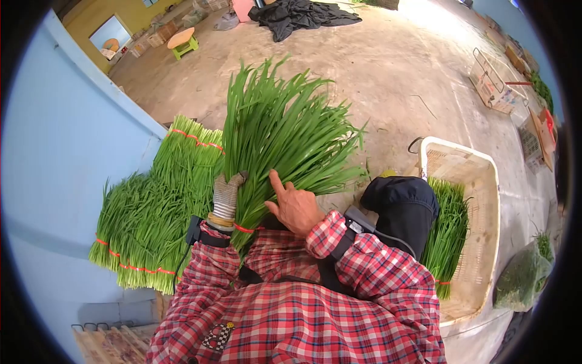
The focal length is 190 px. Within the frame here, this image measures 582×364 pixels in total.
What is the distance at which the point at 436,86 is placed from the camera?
1.001m

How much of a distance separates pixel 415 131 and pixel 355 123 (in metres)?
0.394

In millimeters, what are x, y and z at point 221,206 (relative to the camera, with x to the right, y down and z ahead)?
(-132, 73, 362)

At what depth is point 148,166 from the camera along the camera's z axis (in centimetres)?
85.7

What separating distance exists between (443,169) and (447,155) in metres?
0.108

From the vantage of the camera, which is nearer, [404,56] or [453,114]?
[453,114]

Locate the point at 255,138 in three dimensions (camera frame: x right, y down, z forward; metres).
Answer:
(-0.064, -0.068, 0.382)

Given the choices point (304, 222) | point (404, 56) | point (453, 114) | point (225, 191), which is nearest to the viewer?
point (304, 222)

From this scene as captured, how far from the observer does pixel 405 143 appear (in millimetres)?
887

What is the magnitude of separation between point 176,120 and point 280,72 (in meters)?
0.800

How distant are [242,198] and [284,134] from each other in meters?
0.170

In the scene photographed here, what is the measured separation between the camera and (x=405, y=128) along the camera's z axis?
36.56 inches

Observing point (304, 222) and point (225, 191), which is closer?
point (304, 222)

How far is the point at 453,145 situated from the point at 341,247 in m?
0.636

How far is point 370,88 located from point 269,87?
1031 mm

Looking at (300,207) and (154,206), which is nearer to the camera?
(300,207)

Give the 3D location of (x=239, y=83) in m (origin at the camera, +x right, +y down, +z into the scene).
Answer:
(-0.097, -0.182, 0.346)

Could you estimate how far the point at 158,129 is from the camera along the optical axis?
906 millimetres

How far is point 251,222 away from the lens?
0.428m

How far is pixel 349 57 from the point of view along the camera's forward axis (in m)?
1.234

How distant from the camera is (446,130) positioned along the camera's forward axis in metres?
0.842

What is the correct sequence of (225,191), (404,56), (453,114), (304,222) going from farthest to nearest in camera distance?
(404,56), (453,114), (225,191), (304,222)

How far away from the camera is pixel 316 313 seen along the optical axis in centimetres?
18.5
